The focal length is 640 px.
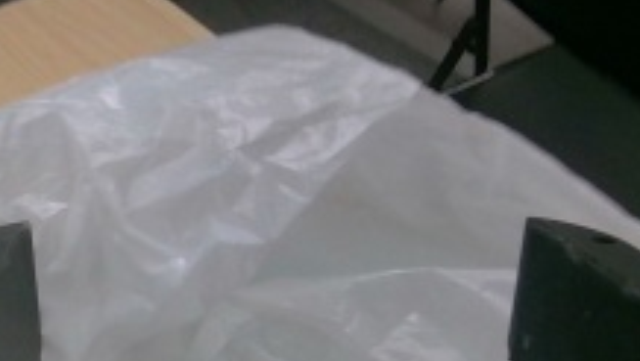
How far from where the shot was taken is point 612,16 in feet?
2.463

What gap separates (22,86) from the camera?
21.38 inches

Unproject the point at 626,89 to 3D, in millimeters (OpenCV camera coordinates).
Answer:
(351, -104, 813)

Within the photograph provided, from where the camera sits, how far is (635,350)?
0.271ft

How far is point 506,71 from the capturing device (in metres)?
1.091

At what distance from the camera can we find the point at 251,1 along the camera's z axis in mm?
1834

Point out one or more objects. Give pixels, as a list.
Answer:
- crinkled bag (230,203)

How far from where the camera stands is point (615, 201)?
935 millimetres

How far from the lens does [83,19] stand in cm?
61.7

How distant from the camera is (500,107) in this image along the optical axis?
103.5cm
